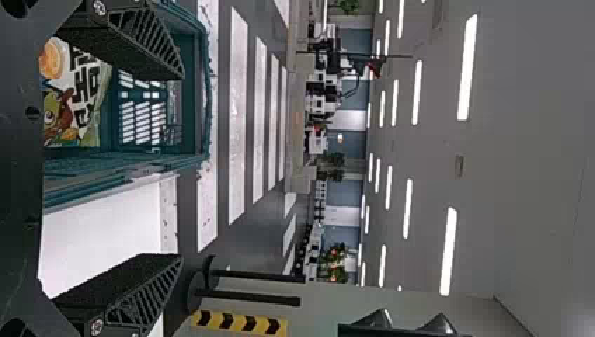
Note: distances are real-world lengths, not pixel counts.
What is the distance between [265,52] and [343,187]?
10.210 meters

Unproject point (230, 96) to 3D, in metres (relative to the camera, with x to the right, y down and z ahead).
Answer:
(-0.680, -0.722, 3.097)

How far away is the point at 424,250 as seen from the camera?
5074 millimetres

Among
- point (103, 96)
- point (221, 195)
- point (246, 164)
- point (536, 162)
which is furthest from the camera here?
point (246, 164)

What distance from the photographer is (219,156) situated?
291.0 cm

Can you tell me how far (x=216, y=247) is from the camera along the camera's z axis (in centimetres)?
296.4

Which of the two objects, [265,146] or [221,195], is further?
[265,146]

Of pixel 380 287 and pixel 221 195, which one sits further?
pixel 380 287

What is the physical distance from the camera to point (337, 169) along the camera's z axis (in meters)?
13.808

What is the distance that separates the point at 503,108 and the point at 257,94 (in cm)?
281.2

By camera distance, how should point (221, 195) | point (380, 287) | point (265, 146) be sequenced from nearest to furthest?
point (221, 195)
point (265, 146)
point (380, 287)

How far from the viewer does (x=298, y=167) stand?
23.755ft

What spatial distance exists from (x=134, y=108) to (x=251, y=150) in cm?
352.3

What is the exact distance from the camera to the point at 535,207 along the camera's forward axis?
2.390 metres

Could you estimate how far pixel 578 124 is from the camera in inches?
78.93

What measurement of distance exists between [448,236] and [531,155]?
1.897 m

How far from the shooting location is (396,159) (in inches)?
307.85

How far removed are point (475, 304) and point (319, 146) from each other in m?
6.986

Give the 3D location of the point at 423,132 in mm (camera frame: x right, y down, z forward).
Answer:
(2314, -635, 5604)

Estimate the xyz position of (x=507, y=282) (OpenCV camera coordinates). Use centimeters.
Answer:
(187.4, 103.7, 269.5)

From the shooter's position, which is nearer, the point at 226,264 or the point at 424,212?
the point at 226,264

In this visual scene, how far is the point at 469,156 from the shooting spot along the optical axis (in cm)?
361.7

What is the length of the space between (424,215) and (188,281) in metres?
4.184
